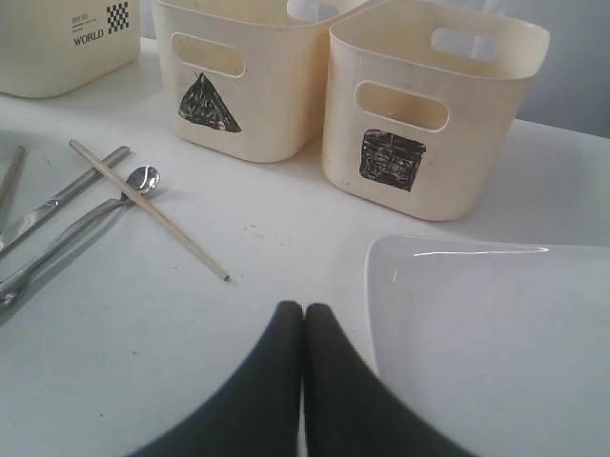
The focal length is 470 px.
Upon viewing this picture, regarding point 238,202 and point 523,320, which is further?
point 238,202

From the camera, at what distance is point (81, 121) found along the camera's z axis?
1.773ft

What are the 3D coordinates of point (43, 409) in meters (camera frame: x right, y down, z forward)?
(-0.146, 0.112, 0.265)

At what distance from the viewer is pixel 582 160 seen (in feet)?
1.839

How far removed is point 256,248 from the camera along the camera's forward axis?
0.387 meters

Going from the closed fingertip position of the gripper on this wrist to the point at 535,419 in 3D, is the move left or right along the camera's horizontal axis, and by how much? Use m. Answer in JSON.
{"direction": "right", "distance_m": 0.138}

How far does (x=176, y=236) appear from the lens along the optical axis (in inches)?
15.29

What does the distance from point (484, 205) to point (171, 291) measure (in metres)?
0.308

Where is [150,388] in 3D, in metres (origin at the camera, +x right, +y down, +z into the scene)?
(-0.091, 0.106, 0.279)

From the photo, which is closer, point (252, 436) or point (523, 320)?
point (252, 436)

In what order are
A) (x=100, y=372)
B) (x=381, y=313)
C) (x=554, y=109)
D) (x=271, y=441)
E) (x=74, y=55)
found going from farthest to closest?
1. (x=554, y=109)
2. (x=74, y=55)
3. (x=381, y=313)
4. (x=100, y=372)
5. (x=271, y=441)

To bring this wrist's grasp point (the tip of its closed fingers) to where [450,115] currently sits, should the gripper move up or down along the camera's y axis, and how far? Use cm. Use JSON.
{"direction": "up", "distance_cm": 10.4}

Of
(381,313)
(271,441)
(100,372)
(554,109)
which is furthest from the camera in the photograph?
(554,109)

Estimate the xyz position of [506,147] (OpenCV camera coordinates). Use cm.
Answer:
(24.6, -7.5, 57.4)

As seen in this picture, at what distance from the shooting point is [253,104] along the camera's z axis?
0.447 meters

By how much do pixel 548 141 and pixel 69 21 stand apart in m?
0.591

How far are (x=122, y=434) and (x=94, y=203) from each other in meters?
0.223

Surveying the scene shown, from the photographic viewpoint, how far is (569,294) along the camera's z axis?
0.370 meters

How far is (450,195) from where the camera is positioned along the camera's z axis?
0.411m

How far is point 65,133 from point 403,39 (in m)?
0.394

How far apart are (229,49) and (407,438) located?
43.2 cm

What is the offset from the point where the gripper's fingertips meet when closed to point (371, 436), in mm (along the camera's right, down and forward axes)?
(9, -2, -58)

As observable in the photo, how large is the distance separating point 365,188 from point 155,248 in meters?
0.195

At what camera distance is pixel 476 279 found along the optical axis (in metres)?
0.377

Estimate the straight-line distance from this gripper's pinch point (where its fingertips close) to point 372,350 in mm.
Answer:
207

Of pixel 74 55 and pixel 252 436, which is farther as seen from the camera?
pixel 74 55

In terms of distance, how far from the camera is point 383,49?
1.745ft
